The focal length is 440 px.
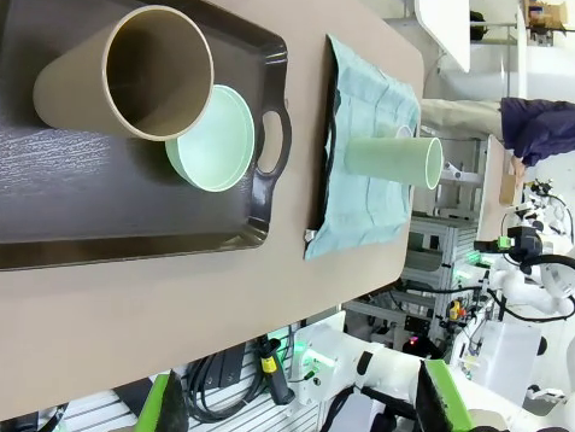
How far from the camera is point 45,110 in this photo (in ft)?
1.051

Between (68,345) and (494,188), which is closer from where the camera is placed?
(68,345)

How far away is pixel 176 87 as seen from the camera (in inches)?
12.23

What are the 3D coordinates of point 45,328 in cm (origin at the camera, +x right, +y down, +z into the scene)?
(-23.7, 10.9, 37.4)

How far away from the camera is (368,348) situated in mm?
1004

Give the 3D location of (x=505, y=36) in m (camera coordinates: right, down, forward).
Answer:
(2.042, -1.690, 3.523)

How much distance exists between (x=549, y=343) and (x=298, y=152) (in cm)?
423.4

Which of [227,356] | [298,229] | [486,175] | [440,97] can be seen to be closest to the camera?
[298,229]

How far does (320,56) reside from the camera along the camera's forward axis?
68.4 cm

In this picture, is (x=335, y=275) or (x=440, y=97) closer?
(x=335, y=275)

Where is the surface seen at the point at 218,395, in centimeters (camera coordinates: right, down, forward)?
(-13.7, 35.6, 81.6)

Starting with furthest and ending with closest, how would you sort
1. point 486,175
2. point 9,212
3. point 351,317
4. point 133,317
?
1. point 351,317
2. point 486,175
3. point 133,317
4. point 9,212

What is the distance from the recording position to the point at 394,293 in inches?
113.01

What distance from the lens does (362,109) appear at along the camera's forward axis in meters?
0.803

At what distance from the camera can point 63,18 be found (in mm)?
340

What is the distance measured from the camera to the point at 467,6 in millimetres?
1481

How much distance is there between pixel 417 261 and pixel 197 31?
2.819m

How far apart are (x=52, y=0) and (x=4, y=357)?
0.336 m

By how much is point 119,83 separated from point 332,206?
1.503ft

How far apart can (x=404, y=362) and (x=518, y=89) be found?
318.6 centimetres

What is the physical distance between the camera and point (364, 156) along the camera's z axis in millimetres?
750

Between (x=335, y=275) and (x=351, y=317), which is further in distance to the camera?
(x=351, y=317)

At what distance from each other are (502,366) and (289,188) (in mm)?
2207
